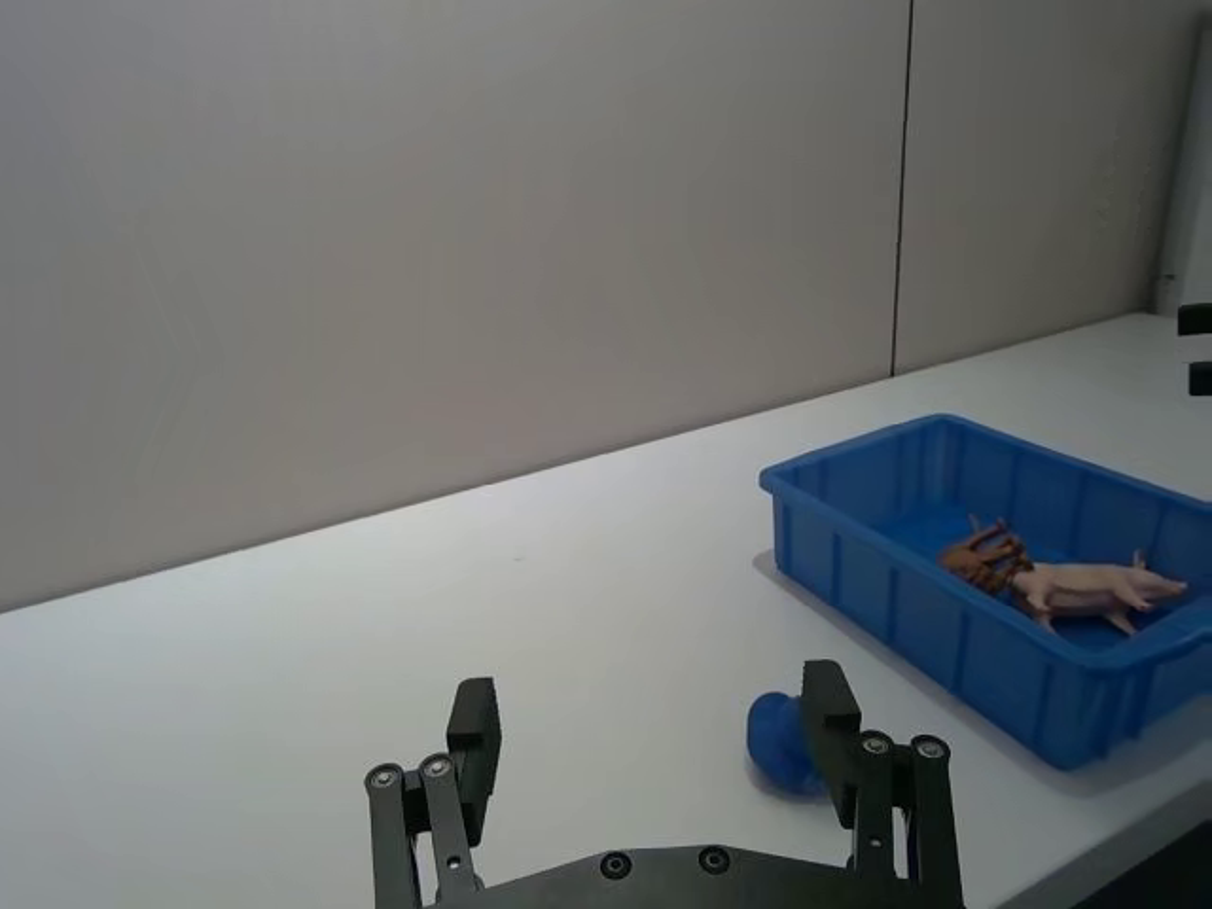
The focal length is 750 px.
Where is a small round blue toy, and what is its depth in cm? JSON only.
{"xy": [777, 743], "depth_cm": 34.2}
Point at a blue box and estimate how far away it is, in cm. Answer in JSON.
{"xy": [868, 506], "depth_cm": 54.2}
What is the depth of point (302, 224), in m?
0.551
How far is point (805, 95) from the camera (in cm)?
70.0
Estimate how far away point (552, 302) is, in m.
0.656
